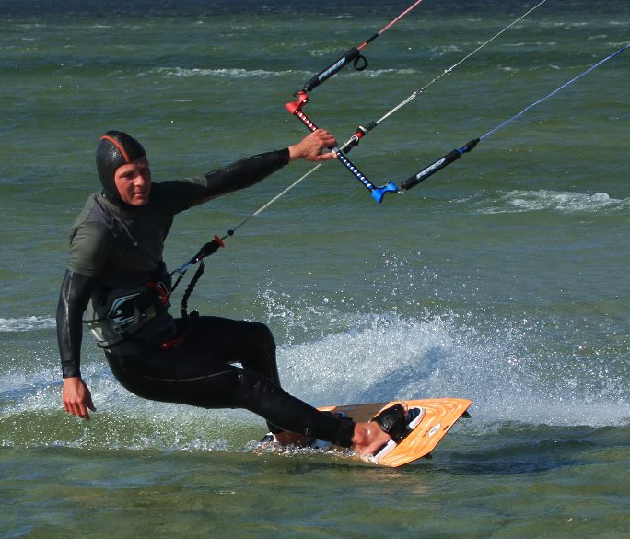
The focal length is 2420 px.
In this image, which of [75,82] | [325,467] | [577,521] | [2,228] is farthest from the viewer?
[75,82]

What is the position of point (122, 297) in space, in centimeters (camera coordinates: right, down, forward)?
(-81, 12, 1016)

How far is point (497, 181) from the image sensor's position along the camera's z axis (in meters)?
31.8

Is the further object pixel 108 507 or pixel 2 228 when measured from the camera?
pixel 2 228

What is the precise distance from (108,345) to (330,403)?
10.5ft

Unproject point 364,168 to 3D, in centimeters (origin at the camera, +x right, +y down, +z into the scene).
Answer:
(73, -149, 3571)

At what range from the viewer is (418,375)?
14.0 meters

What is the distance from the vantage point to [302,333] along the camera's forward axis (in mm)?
16472

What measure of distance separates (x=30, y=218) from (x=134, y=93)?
101 feet

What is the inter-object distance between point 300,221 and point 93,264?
54.2 ft

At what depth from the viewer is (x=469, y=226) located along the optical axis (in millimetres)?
25361

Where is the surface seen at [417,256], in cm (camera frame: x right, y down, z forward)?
(95, -12, 2231)

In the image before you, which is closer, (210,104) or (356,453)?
(356,453)

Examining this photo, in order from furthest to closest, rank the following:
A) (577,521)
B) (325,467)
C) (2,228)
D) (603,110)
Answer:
(603,110)
(2,228)
(325,467)
(577,521)

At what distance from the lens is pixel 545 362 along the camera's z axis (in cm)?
1465

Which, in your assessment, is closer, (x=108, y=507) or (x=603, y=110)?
(x=108, y=507)

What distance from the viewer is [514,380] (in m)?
13.8

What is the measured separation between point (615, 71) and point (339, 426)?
4995 cm

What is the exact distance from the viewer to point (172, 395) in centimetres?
1060

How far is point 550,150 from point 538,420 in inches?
992

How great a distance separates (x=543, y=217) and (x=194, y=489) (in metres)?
16.1

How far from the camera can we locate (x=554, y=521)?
29.8 ft

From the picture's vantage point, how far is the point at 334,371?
567 inches
